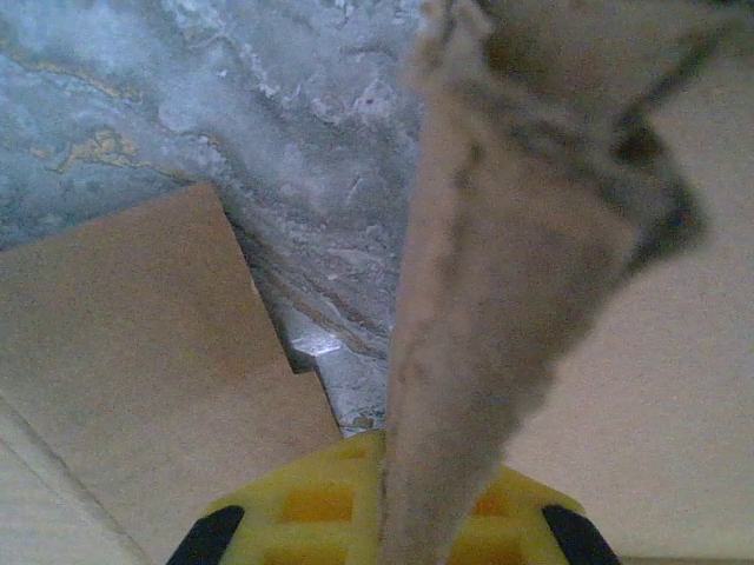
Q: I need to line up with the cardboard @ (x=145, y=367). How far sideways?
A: Left 4.7 cm
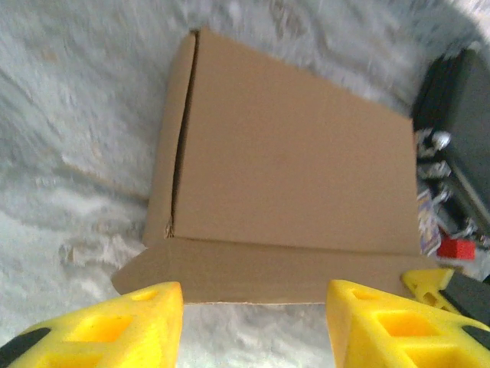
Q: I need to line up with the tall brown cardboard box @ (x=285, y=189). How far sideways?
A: Right 2.6 cm
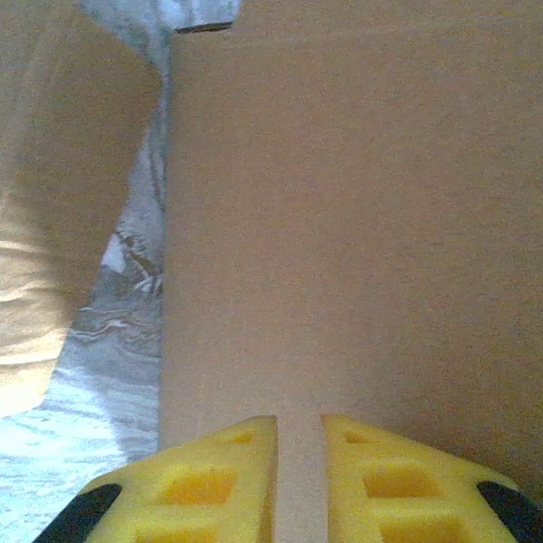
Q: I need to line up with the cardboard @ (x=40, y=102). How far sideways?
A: Left 9.3 cm
